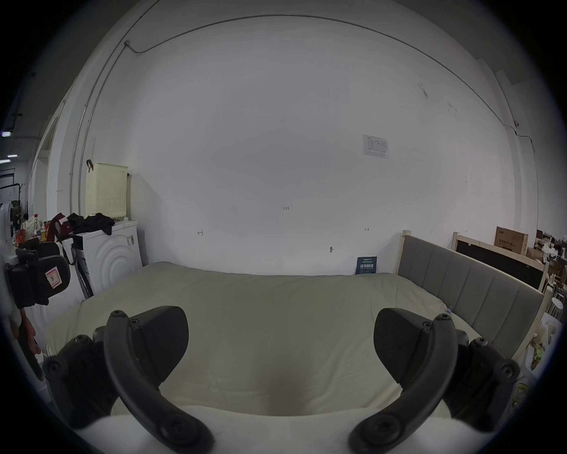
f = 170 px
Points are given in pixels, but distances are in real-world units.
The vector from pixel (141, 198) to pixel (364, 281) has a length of 191 cm.
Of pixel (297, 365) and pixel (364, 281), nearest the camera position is pixel (297, 365).
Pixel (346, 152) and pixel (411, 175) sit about 62 cm from each other.
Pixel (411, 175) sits 108 cm from the camera.
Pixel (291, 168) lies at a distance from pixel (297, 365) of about 108 cm.
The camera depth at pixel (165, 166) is 109 cm.
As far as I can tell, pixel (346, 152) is 107 cm from the camera.
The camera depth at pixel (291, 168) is 109 cm.
